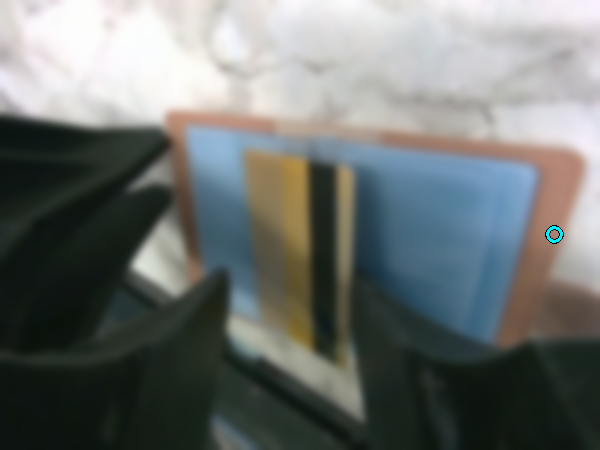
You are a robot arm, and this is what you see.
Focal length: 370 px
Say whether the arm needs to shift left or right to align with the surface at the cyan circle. right
